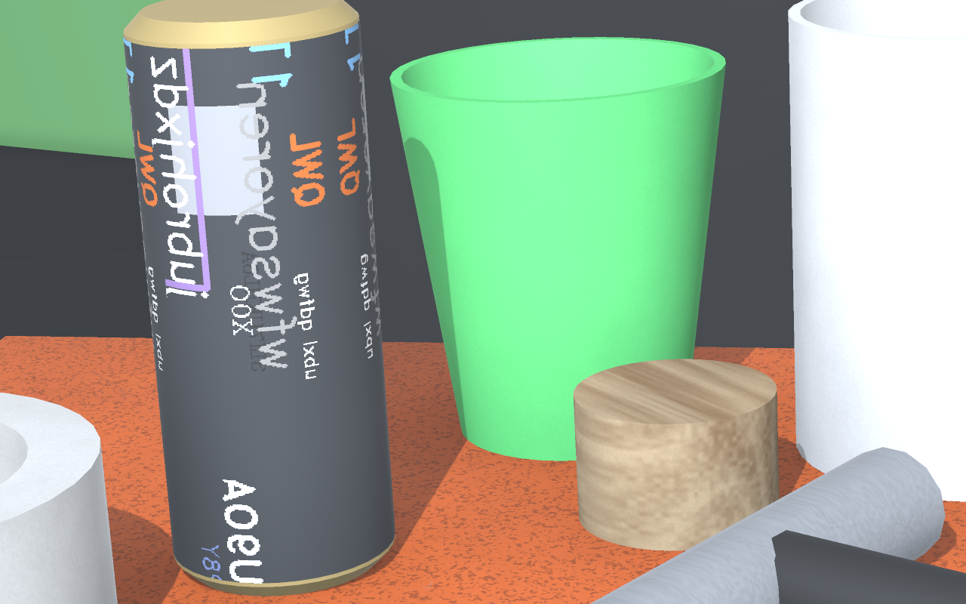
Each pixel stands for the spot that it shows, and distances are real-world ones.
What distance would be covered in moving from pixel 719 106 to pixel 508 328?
0.08 meters

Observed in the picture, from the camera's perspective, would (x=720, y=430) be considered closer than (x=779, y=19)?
Yes

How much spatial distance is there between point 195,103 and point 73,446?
7.9 cm

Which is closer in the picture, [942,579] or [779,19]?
[942,579]

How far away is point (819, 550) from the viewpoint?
49.7 cm

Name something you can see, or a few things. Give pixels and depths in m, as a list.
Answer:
- cup [559, 217]: 0.602 m

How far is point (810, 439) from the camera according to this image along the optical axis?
0.62 meters

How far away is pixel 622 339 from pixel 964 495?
0.314ft

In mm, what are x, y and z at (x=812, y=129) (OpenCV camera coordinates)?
(81, -42, 589)

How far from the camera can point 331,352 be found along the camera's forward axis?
1.768ft

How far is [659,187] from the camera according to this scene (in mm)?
607

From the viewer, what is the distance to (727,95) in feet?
3.27

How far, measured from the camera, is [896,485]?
21.07 inches

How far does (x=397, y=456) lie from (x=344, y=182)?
0.416 feet

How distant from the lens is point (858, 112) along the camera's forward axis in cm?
57.3

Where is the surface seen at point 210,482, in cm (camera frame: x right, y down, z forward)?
(-6.2, 4.1, 54.5)

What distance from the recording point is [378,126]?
1.03m

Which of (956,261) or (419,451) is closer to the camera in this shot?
(956,261)
